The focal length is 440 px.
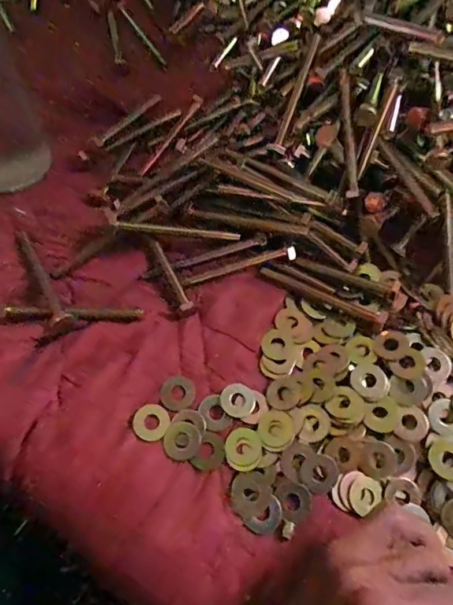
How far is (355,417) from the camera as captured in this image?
298 mm

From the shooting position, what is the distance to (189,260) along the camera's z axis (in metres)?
0.344

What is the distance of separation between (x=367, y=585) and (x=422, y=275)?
0.234 meters

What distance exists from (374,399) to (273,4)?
0.409 metres

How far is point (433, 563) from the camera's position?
22.9 centimetres

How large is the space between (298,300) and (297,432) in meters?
0.104

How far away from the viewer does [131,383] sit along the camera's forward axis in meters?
0.302

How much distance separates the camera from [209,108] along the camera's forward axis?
0.429m

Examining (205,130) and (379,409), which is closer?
(379,409)

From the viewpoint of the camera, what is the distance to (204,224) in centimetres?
35.2

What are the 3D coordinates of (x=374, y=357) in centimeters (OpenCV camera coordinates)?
(10.7, 3.9, 31.4)

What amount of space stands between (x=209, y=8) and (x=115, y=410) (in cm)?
42.3

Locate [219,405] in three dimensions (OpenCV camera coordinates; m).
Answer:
(-0.005, 0.072, 0.304)

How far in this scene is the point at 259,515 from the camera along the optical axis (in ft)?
0.910

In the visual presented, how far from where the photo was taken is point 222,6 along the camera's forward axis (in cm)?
44.6

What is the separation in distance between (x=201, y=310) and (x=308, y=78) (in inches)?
8.48

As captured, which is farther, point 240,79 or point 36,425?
point 240,79

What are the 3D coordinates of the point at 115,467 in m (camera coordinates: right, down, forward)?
(-0.072, 0.107, 0.283)

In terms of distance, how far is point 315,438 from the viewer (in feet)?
0.962

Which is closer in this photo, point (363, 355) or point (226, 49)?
point (363, 355)

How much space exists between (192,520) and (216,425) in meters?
0.060

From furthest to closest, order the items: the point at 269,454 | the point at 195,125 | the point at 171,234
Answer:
1. the point at 195,125
2. the point at 171,234
3. the point at 269,454

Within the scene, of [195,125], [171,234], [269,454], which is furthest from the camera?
[195,125]
